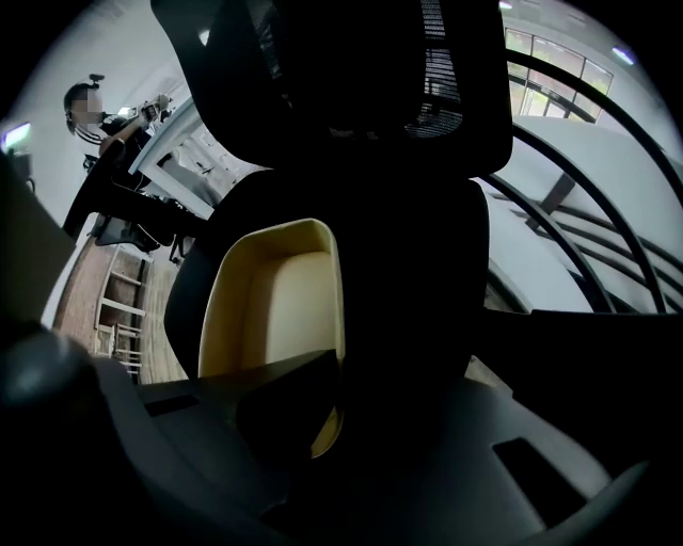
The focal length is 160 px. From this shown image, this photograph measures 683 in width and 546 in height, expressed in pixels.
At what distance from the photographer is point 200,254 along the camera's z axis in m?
0.265

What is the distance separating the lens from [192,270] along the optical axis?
25.5 centimetres

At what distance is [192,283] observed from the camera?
0.244m

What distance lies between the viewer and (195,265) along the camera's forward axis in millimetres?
258

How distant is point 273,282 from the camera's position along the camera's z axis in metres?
0.153

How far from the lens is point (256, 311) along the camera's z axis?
14.8 centimetres

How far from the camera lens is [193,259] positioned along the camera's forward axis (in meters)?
0.263
